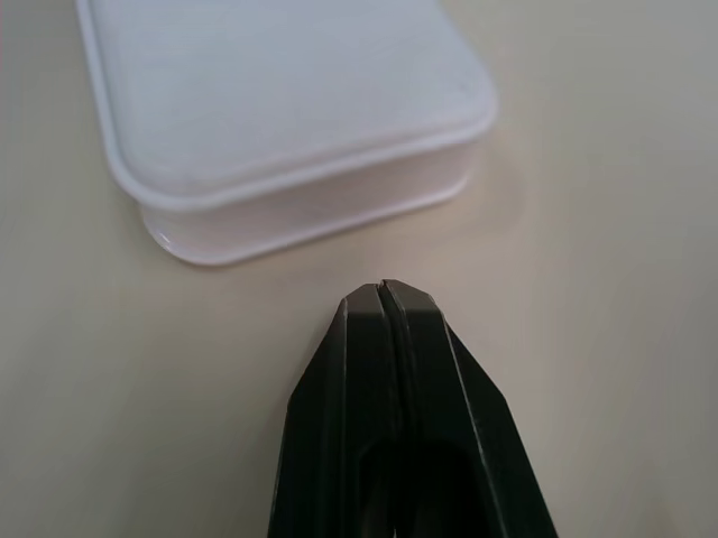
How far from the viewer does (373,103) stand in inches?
3.60

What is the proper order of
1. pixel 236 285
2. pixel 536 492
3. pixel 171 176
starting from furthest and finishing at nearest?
pixel 236 285 > pixel 171 176 > pixel 536 492

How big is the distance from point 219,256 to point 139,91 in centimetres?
3.8

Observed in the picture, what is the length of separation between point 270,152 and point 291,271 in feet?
0.10

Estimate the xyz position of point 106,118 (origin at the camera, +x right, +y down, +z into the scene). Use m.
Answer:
(-0.053, -0.032, 0.094)

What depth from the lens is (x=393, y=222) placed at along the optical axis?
11.3 cm

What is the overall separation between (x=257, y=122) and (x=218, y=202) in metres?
0.02

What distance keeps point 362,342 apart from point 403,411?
0.042 ft

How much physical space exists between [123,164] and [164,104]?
15 millimetres

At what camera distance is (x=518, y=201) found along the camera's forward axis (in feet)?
0.39

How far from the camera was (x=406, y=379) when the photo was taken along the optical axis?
62mm

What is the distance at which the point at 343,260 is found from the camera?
10.7 centimetres

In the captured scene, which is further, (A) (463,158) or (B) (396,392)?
(A) (463,158)

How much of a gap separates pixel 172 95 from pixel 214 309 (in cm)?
4.6

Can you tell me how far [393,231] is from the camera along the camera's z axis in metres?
0.11

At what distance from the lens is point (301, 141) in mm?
87

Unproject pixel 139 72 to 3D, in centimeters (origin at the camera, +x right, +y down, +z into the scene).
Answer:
(-4.5, -4.2, 9.3)

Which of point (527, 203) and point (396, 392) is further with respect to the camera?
point (527, 203)

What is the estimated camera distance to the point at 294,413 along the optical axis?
0.199ft

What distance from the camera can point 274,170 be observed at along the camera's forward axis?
84 millimetres

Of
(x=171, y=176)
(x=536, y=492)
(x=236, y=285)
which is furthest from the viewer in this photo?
(x=236, y=285)

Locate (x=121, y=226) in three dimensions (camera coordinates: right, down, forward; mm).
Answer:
(-58, -10, 110)

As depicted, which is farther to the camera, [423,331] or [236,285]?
[236,285]
